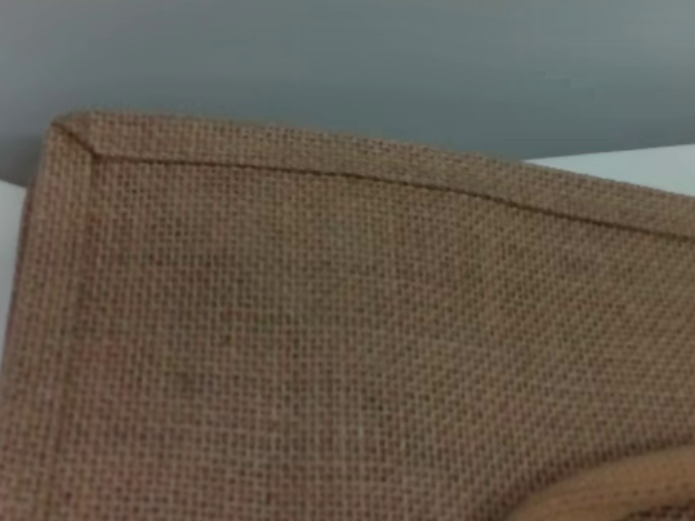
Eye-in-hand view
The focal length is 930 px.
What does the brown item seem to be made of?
Woven burlap or jute.
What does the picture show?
A close-up of a brown, coarsely woven item with stitched edges and part of a tan, handle-like piece at the lower right, against a plain grey and white background.
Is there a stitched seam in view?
Yes, along the fabric's edge.
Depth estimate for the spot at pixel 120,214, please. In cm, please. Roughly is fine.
It's roughly 23 cm from the lens.
